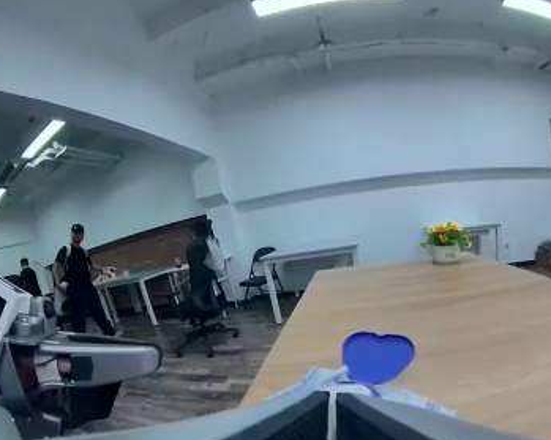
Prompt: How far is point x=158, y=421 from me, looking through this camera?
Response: 113.2 centimetres

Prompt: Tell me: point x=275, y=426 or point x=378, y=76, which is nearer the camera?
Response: point x=275, y=426

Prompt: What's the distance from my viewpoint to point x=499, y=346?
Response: 23.0 centimetres

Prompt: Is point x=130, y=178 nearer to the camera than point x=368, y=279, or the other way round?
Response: point x=368, y=279

